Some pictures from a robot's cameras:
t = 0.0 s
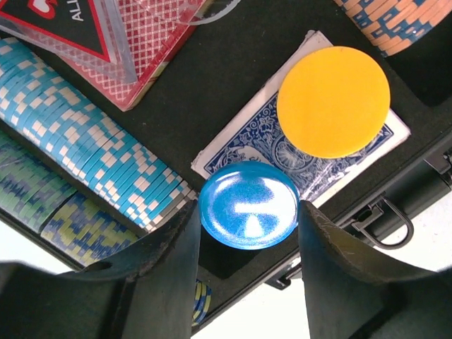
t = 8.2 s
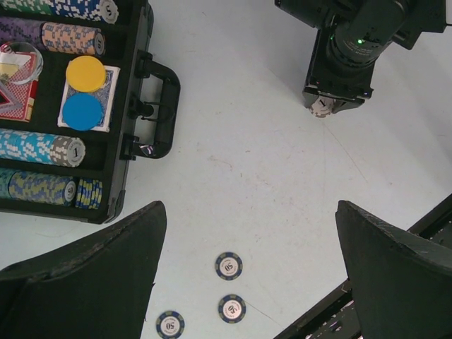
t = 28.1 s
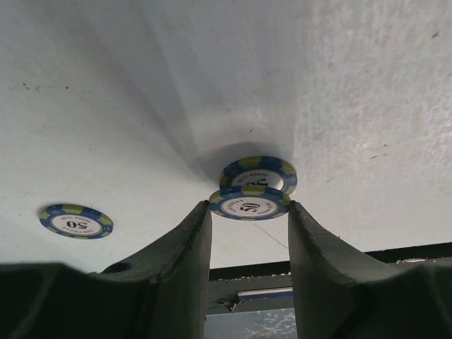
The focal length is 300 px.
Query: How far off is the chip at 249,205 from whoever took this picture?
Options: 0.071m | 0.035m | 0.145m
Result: 0.145m
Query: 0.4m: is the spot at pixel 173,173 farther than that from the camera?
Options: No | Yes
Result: No
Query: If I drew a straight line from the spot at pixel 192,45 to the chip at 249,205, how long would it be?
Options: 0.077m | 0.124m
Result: 0.077m
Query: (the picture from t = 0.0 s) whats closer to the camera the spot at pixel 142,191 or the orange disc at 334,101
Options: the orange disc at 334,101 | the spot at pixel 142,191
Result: the orange disc at 334,101
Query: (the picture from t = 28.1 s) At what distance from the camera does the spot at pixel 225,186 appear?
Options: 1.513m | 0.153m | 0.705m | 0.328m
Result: 0.153m
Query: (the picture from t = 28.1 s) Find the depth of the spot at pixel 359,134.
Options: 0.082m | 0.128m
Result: 0.128m
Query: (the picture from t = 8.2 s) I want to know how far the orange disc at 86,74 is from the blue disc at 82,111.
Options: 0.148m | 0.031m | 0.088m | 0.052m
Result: 0.052m
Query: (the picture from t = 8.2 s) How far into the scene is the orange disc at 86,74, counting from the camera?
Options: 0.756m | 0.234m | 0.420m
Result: 0.420m
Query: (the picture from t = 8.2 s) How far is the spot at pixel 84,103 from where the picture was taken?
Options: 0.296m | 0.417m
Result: 0.417m
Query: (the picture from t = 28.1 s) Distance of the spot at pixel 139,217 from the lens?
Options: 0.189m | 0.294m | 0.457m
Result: 0.189m
